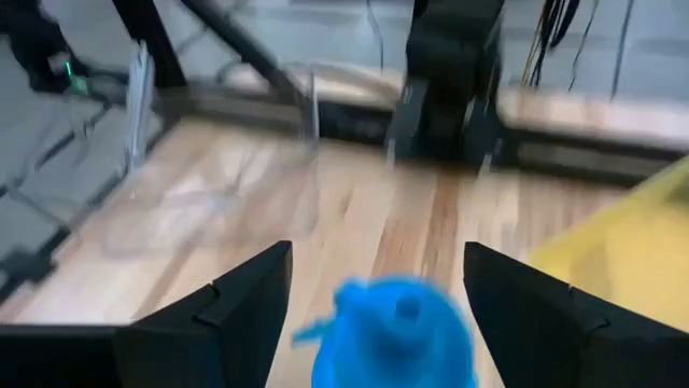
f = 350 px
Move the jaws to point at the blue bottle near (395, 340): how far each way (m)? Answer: To aim the arm at the blue bottle near (395, 340), jog it 0.01m right and 0.03m down.
